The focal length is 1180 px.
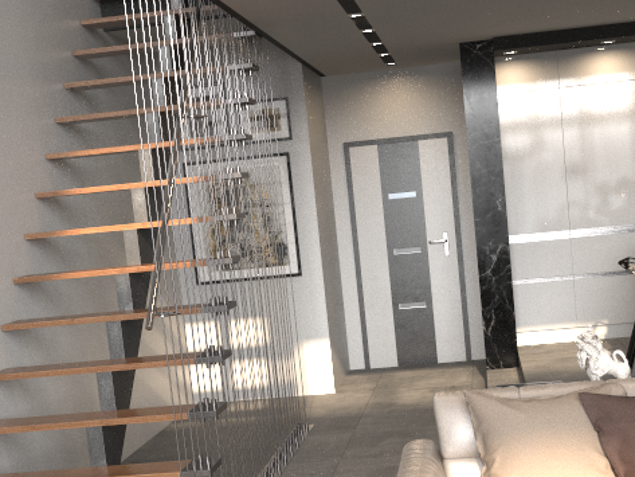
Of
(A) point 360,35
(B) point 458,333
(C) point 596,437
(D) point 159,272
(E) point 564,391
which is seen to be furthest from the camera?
(B) point 458,333

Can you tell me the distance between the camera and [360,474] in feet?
21.8

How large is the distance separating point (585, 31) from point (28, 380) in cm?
491

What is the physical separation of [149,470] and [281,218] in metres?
4.41

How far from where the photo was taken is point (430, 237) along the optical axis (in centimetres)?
1055

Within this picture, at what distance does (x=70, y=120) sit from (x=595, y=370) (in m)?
3.83

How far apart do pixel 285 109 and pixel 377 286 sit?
6.65 feet

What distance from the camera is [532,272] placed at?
941 centimetres

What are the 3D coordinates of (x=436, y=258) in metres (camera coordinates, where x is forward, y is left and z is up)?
(10.55, -1.08, -0.19)

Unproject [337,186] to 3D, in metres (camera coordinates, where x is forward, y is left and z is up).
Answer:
(10.66, -0.18, 0.46)

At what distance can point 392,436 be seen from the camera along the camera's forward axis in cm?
761

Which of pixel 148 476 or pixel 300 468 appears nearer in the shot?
pixel 148 476

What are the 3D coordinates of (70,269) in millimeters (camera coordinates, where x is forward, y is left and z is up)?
(7154, 1485, -193)

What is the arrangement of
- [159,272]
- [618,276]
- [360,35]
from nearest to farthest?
[159,272] < [360,35] < [618,276]

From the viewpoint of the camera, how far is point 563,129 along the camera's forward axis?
9324mm

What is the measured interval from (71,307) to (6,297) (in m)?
0.96

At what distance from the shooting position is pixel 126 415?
5.53 metres

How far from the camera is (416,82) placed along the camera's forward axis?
10.5m

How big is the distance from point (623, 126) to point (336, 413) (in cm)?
320

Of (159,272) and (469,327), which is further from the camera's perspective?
(469,327)

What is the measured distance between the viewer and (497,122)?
29.7 ft

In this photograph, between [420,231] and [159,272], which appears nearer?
[159,272]

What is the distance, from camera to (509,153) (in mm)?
9392
